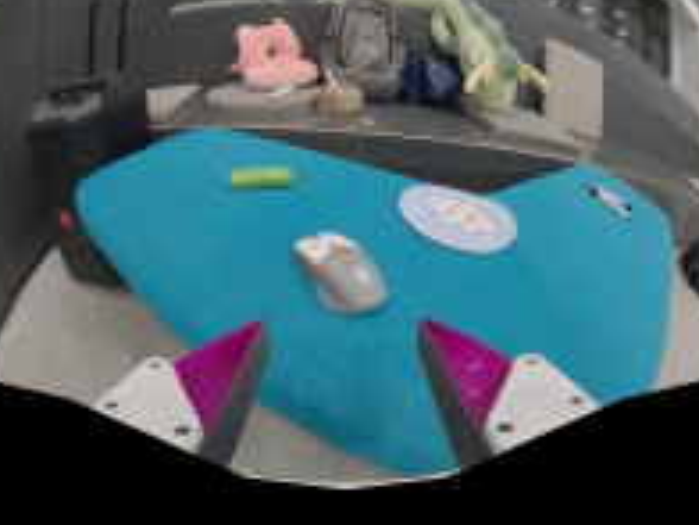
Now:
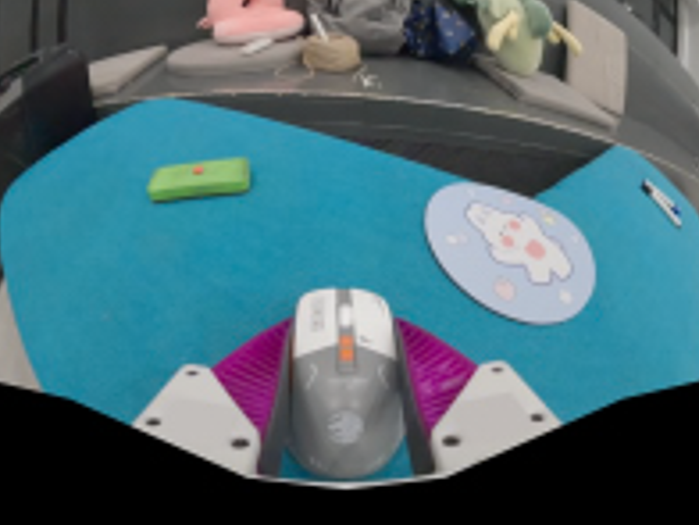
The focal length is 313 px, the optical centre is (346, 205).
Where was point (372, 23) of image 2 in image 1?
[373, 74]
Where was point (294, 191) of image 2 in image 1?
[321, 186]
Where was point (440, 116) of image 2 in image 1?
[422, 147]
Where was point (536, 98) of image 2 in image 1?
[506, 130]
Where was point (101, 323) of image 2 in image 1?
[206, 245]
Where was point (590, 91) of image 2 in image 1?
[565, 120]
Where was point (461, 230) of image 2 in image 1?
[421, 206]
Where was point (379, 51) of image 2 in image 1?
[379, 97]
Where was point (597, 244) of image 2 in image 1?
[525, 220]
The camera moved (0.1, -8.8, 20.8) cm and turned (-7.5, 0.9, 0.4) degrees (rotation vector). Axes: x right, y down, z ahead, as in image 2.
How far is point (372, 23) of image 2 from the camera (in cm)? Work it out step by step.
In image 1: (373, 74)
Lens distortion: too large to triangulate
Depth by eye ≈ 80.3 cm
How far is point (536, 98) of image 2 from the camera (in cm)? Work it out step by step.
In image 1: (506, 130)
Lens distortion: too large to triangulate
Depth by eye ≈ 71.2 cm
